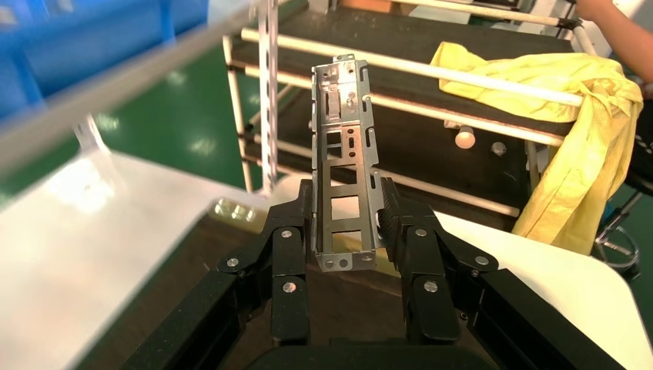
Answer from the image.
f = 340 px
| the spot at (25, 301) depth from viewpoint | 19.1 in |
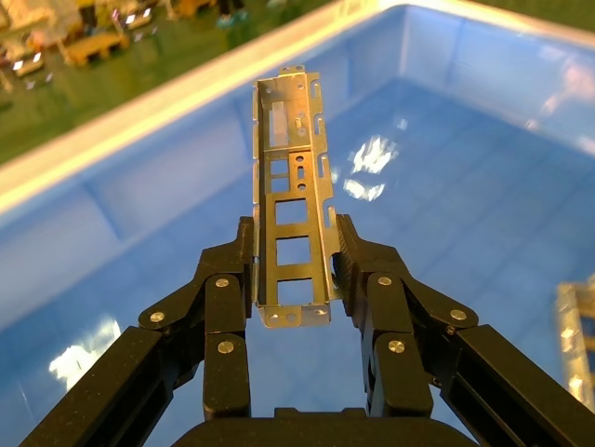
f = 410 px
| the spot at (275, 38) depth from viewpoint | 19.1 in |
